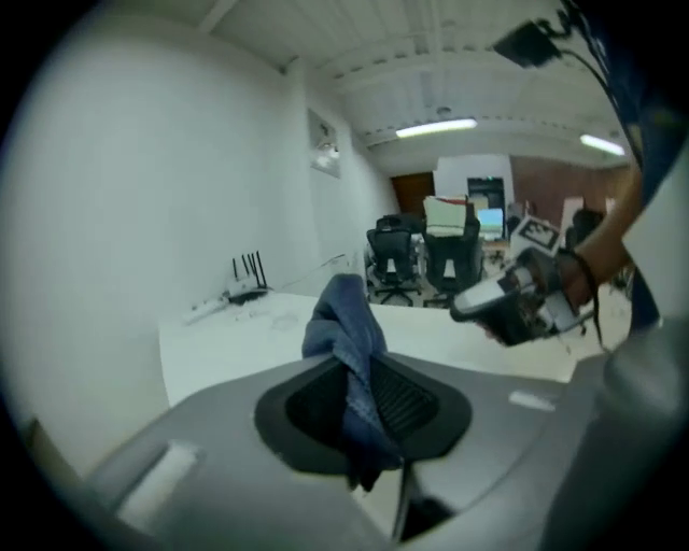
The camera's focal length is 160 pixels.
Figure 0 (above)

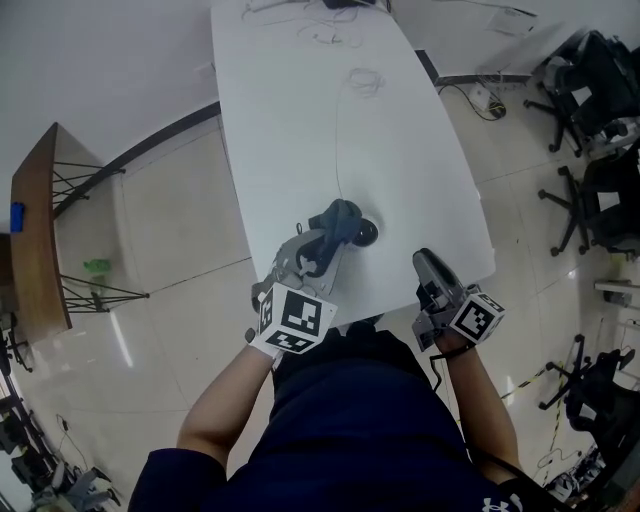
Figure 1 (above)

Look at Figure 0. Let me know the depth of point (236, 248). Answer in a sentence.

From the lens, point (236, 248) is about 84.7 cm away.

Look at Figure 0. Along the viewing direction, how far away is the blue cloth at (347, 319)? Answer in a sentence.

The blue cloth at (347, 319) appears at a camera distance of 10.7 cm.

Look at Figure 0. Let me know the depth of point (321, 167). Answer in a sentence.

Point (321, 167) sits 122.2 cm from the camera.

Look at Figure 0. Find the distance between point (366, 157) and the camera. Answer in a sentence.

The depth of point (366, 157) is 271.6 cm.

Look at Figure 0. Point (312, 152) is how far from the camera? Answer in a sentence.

Along the camera's viewing axis, point (312, 152) is 110.6 cm out.

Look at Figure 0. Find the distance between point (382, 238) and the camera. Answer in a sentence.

Point (382, 238) has a depth from the camera of 172.9 cm.

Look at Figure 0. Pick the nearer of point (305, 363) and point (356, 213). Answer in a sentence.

Looking at point (305, 363) and point (356, 213), what sits nearer the lens is point (305, 363).

